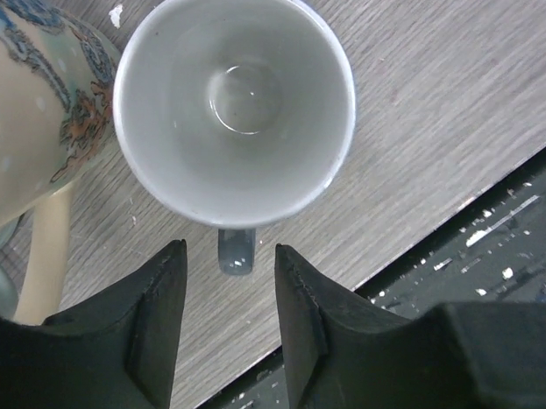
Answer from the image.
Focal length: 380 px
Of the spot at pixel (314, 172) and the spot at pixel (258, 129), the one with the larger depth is the spot at pixel (258, 129).
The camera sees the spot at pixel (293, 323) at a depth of 10.5cm.
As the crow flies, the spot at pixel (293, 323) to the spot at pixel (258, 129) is 9.9cm.
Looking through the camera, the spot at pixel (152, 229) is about 20.9cm away.
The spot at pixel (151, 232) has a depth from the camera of 21.0cm.
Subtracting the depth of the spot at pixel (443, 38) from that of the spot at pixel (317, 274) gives -7.3cm.
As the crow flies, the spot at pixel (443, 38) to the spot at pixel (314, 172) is 11.4cm.
